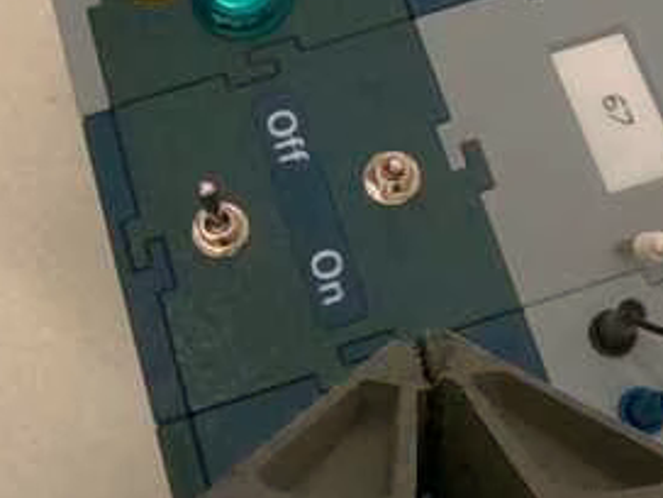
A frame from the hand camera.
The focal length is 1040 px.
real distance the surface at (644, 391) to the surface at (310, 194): 4 inches
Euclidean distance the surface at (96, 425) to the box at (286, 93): 6 inches
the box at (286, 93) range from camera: 13 inches
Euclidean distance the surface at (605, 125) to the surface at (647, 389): 3 inches
